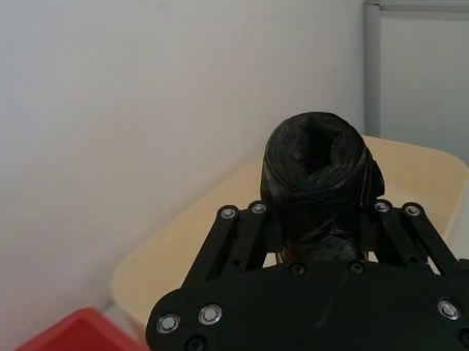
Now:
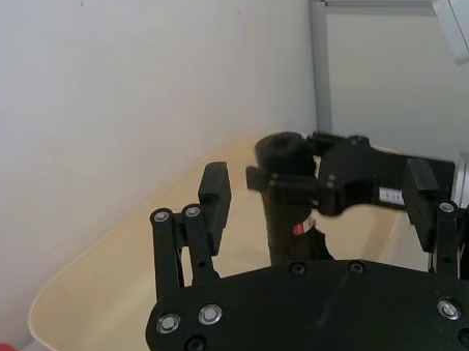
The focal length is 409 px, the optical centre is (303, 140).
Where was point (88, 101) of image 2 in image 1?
[165, 94]
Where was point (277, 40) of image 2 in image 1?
[333, 42]
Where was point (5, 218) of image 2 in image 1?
[93, 196]
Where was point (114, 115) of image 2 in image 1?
[185, 108]
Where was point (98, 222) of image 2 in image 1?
[166, 205]
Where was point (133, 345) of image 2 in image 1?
hidden
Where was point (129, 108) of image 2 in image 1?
[199, 101]
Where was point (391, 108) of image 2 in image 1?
[441, 110]
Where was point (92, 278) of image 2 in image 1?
[162, 255]
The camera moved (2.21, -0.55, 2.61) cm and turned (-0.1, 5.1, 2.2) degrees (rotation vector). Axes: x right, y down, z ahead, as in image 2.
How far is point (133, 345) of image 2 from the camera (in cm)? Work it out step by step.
Same point in image 1: hidden, so can't triangulate
Depth by eye ≈ 40.7 cm
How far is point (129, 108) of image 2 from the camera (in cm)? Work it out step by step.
Same point in image 1: (199, 101)
Lens distortion: small
With the camera's turn undone = (199, 101) rotated by (0.1, -5.1, -2.2) degrees = (158, 104)
Shift in x = 158 − 129 = 29 px
Pixels from centre = 158 − 303 = -145 px
Depth = (focal length × move right − pixels from centre × move ahead) / shift = (409 × 2.21 − (-145) × 2.61) / 29 = (903.89 − (-378.45)) / 29 = 1282.34 / 29 = 44.2 cm
